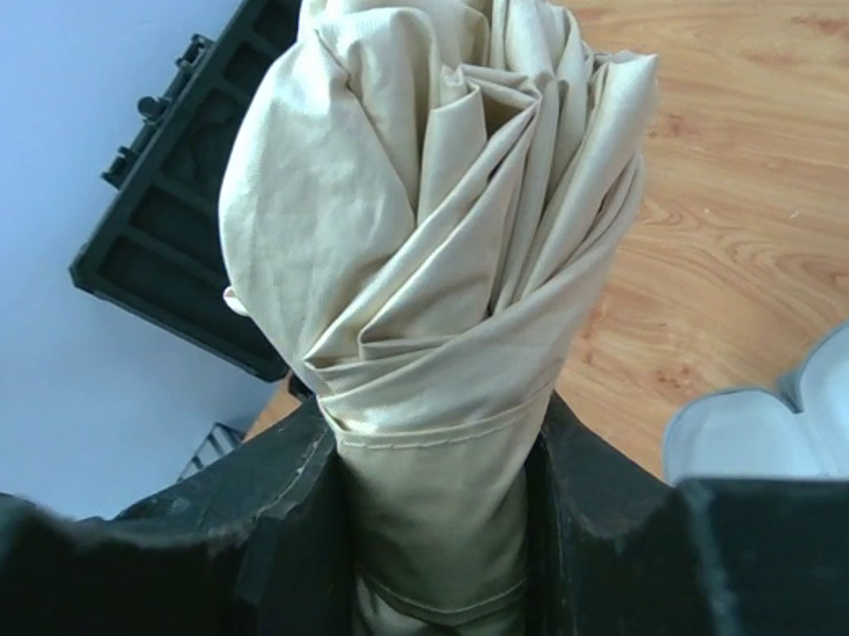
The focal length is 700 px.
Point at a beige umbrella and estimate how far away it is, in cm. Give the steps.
Pixel: (432, 196)
Endpoints: (227, 264), (566, 349)
Span in pixels = √((566 - 227)² + (349 - 264)²) = 349 px
Physical span ≈ 4.9 cm
Depth = focal length × physical span / span in pixels = 700 × 4.9 / 349 = 9.8 cm
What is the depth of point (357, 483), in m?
0.100
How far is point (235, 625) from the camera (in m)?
0.062
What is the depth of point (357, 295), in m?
0.093
